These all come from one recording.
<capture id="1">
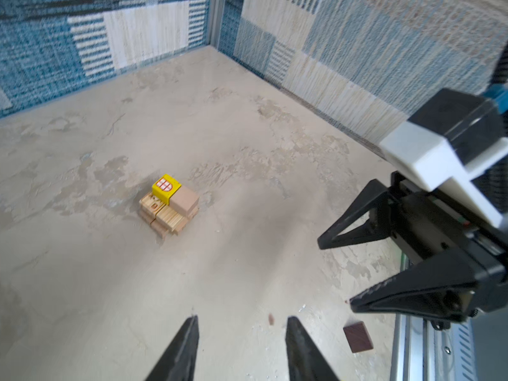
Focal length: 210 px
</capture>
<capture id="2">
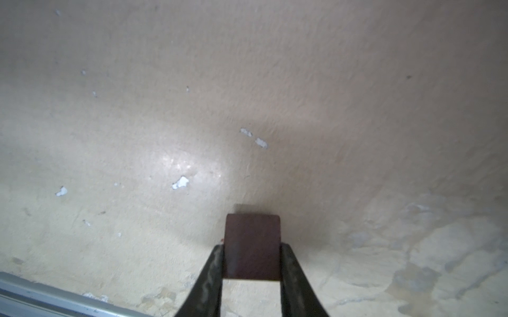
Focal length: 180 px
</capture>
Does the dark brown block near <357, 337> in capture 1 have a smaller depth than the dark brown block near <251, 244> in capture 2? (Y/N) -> N
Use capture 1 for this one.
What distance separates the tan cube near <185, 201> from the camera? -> 292 mm
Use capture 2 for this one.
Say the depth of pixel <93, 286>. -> 133 mm
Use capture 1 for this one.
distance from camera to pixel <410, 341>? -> 358 mm
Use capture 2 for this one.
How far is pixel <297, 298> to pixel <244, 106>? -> 78 mm
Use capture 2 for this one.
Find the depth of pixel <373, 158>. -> 90 mm
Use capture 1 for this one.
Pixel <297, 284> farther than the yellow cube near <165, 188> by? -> 54 mm
